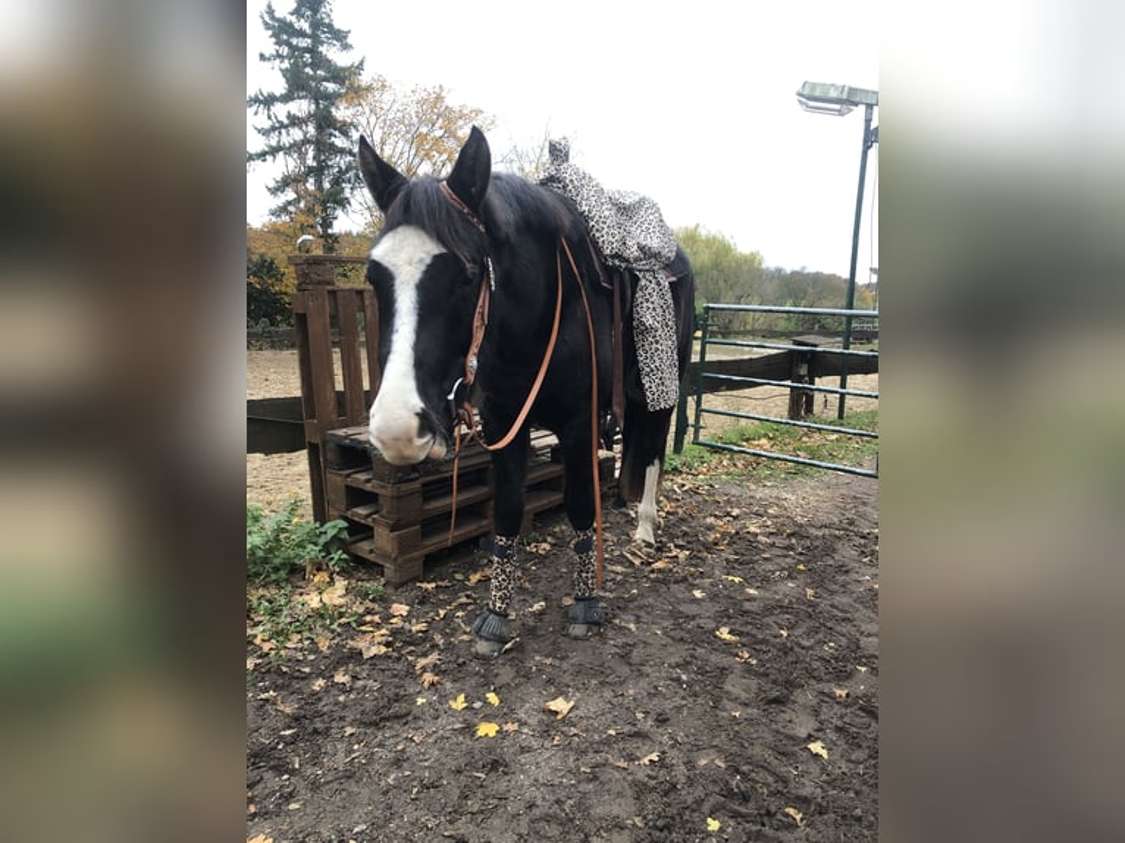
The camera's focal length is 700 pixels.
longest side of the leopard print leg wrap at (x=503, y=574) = 0.24 metres
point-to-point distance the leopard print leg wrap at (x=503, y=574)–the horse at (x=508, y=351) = 0.72 metres
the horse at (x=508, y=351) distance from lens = 2.01 metres
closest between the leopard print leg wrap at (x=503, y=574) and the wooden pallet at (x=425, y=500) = The leopard print leg wrap
